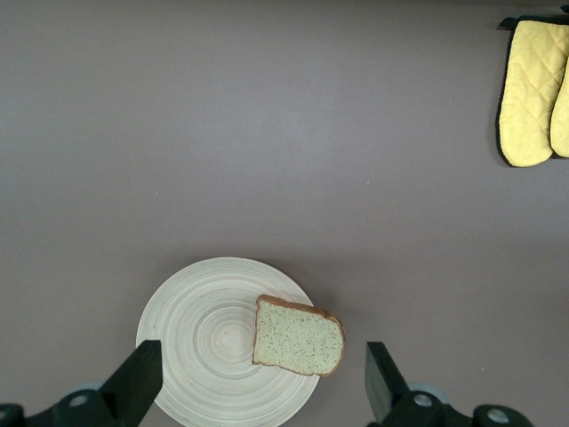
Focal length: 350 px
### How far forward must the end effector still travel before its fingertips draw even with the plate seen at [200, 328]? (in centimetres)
39.5 centimetres

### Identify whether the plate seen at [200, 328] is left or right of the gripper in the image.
Left

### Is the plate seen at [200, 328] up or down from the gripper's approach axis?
Down

